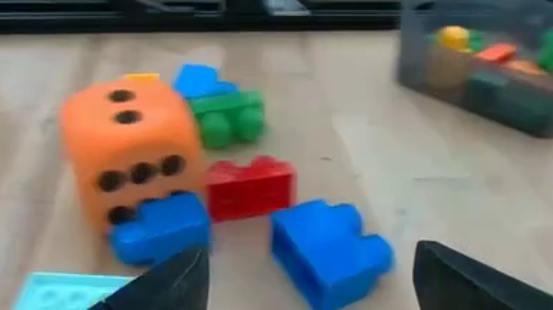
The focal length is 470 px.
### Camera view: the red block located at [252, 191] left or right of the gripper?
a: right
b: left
b: left

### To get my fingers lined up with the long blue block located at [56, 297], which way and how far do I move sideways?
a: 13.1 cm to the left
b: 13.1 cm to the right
a: 13.1 cm to the left

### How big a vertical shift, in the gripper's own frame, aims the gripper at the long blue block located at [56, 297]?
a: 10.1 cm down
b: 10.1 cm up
a: 10.1 cm down

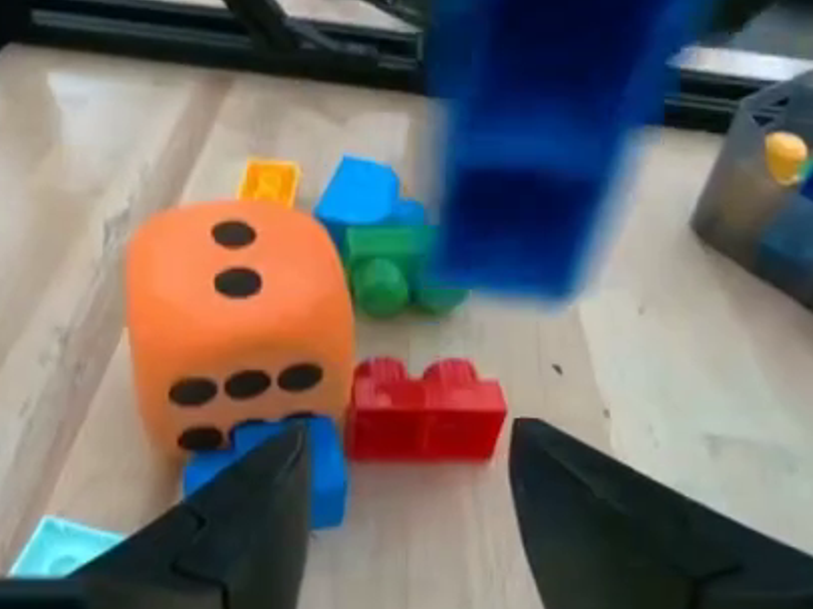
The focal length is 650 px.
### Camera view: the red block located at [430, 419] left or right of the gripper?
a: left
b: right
b: right

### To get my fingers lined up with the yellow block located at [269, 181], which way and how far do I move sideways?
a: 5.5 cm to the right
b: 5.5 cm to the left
b: 5.5 cm to the left

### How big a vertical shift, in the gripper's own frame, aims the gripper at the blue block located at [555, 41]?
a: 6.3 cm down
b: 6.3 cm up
b: 6.3 cm up

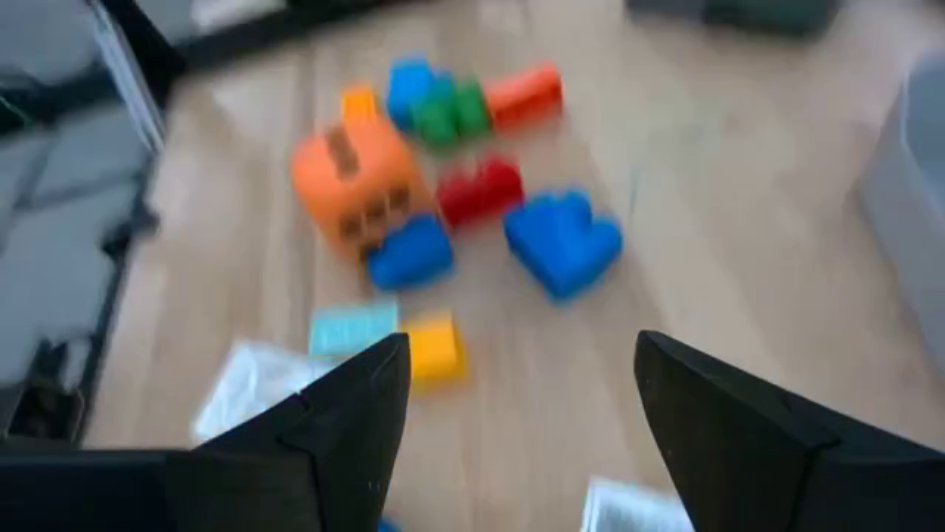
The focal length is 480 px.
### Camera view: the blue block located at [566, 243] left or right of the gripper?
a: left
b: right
b: right

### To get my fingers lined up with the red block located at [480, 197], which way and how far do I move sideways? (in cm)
0.7 cm to the left.

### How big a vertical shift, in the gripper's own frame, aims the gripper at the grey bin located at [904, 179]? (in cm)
1.1 cm up.

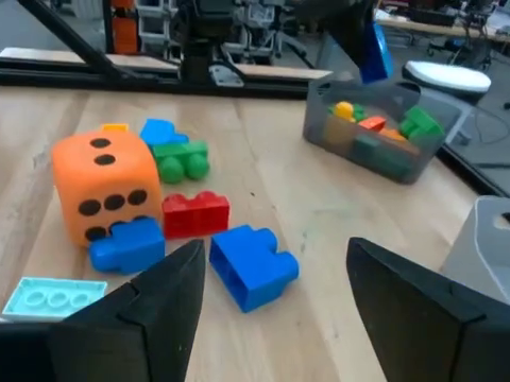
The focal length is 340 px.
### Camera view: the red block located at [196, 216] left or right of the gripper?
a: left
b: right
a: left

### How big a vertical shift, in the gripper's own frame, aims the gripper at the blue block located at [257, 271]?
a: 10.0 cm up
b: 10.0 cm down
b: 10.0 cm down

